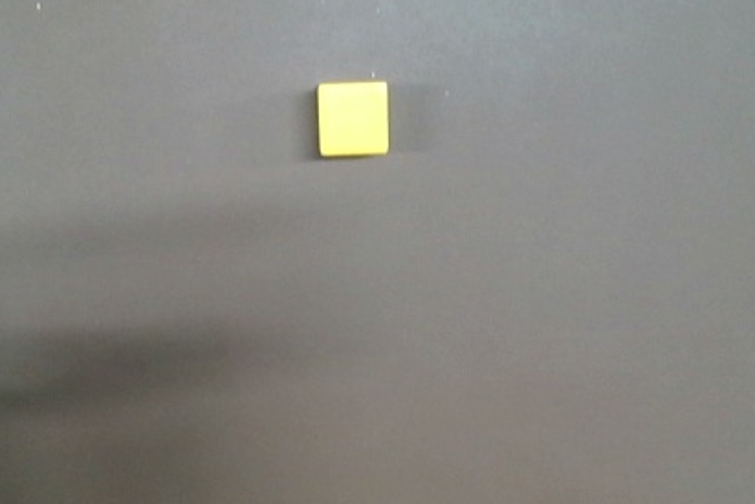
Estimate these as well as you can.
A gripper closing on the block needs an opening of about 51 mm.
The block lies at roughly 534 mm from the camera.
